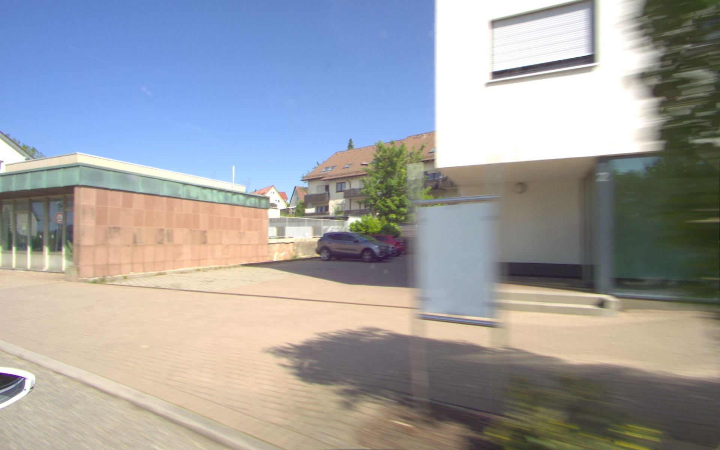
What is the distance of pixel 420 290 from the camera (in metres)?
9.76

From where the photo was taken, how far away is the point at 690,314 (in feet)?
19.9

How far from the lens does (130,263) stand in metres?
12.7

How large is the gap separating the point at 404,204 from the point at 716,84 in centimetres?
2973

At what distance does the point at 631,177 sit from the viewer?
1104 centimetres

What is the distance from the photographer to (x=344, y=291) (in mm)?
9509

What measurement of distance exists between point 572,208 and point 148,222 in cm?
1366

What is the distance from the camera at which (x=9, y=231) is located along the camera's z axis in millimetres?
15991

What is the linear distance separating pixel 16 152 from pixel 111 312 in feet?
145

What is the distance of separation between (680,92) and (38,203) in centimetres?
2034

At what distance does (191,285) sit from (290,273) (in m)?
4.15

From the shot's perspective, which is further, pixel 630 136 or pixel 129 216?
pixel 129 216

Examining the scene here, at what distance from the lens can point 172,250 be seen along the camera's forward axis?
14.2 meters

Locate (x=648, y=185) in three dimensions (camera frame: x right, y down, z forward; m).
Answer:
(8.61, -1.32, 10.99)

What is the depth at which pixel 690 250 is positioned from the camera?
2.20m

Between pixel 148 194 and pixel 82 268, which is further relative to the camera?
pixel 148 194

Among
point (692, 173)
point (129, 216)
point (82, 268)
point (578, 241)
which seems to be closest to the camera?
point (692, 173)

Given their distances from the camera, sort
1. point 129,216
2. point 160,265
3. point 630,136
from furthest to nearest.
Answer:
point 160,265
point 129,216
point 630,136

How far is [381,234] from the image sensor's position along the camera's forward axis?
90.1 feet

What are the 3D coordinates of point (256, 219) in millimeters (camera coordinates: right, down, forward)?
(-5265, -602, 18687)

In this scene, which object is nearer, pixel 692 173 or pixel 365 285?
pixel 692 173

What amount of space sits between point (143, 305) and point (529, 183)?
9.61 m

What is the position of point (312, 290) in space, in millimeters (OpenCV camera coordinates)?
(-1237, 1460, 9542)
